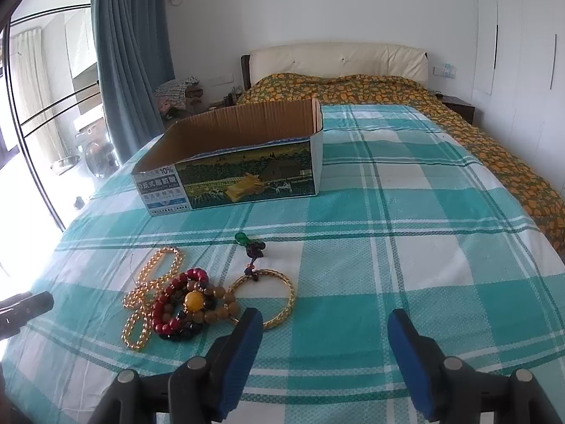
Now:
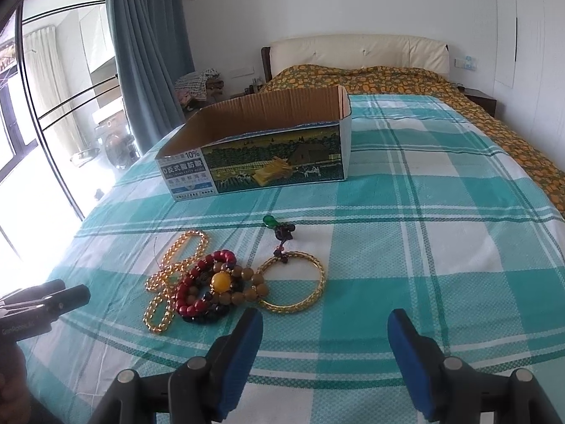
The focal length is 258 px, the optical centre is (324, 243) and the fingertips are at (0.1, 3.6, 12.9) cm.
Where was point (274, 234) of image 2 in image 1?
[245, 252]
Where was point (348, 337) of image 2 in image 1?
[318, 354]
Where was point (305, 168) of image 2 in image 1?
[277, 184]
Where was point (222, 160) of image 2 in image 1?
[195, 176]
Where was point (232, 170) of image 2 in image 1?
[206, 186]
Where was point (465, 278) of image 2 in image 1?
[435, 293]
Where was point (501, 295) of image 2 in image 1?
[471, 308]
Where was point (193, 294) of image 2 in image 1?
[168, 312]
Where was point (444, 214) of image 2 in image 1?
[415, 228]
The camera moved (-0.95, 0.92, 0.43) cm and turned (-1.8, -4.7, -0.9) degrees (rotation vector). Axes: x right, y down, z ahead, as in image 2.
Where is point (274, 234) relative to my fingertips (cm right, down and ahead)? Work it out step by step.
In image 1: (245, 252)
Lens distortion: small
Corrected for the turn = (245, 252) rotated by (1.8, 4.7, 0.9) degrees = (268, 243)
Parallax in y = 243 - 234 = 9 px, too small to triangulate
Depth ≈ 27.7 cm
Right of the camera = (x - centre x) × depth / focal length = (274 - 324) × 27.7 / 258 = -5.4 cm
Down from the camera = (y - centre y) × depth / focal length = (234 - 243) × 27.7 / 258 = -1.0 cm
From the fingertips = (right, down, depth) - fingertips = (-5.4, -1.0, 27.7) - (0.1, 3.6, 12.9) = (-5.5, -4.6, 14.8) cm
Between the fingers? no
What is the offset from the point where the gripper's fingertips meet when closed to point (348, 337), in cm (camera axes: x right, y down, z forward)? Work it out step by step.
In image 1: (318, 354)
Lens distortion: too large to triangulate
Depth ≈ 18.6 cm
Right of the camera ≈ 1.9 cm
Down from the camera ≈ 7.1 cm
From the fingertips = (right, down, depth) - fingertips = (1.9, 7.1, 18.6) - (0.1, 3.6, 12.9) = (1.8, 3.5, 5.7) cm
Between the fingers? no
